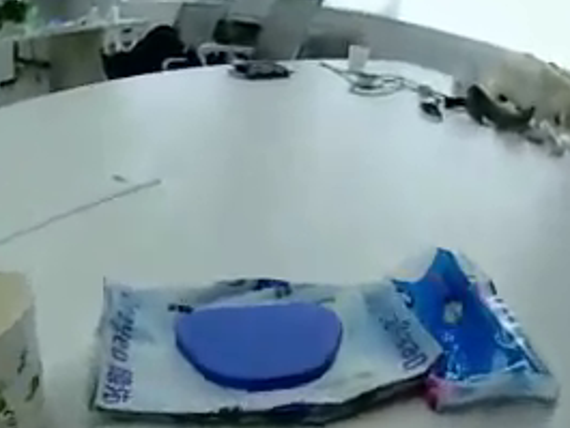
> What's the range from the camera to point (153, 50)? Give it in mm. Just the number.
2447
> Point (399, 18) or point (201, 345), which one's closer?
point (201, 345)
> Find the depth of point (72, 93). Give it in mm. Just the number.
916
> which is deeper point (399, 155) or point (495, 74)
point (495, 74)
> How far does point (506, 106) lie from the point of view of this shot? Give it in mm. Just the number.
1034
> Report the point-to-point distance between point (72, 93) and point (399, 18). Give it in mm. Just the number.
1999
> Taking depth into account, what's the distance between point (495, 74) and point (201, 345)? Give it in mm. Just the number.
1515
